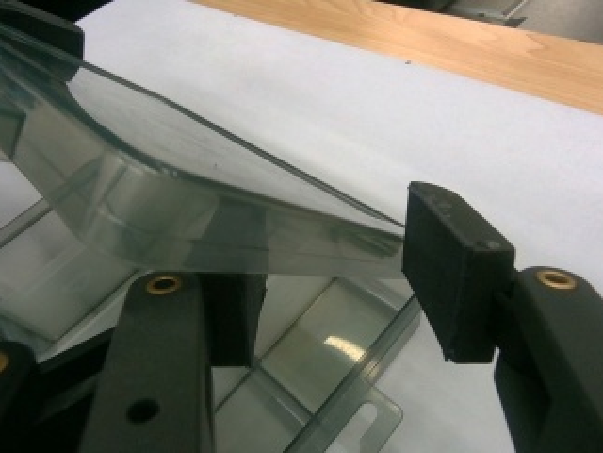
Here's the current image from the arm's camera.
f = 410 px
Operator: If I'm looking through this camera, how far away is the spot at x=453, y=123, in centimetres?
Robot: It's 25.3 centimetres away.
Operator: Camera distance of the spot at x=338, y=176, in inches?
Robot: About 9.8 inches from the camera.
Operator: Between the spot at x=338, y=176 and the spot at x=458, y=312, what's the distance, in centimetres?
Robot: 17.8 centimetres
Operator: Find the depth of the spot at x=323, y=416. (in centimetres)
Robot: Roughly 13.1 centimetres from the viewpoint.
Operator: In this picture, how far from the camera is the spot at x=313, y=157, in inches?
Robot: It's roughly 10.3 inches from the lens.
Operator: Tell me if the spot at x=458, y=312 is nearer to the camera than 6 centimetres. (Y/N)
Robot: N
